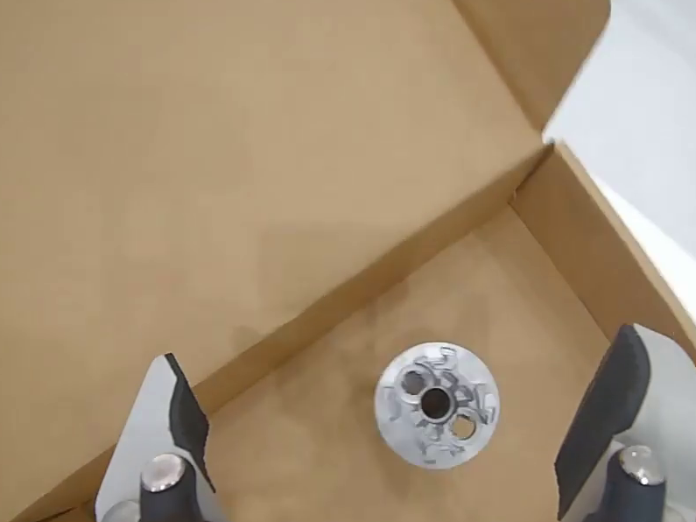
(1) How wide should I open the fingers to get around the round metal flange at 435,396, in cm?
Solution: 6.0 centimetres
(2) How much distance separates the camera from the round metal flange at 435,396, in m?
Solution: 0.205 metres
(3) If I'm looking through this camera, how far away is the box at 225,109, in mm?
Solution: 175 millimetres
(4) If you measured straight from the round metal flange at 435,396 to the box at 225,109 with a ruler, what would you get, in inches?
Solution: 6.2 inches
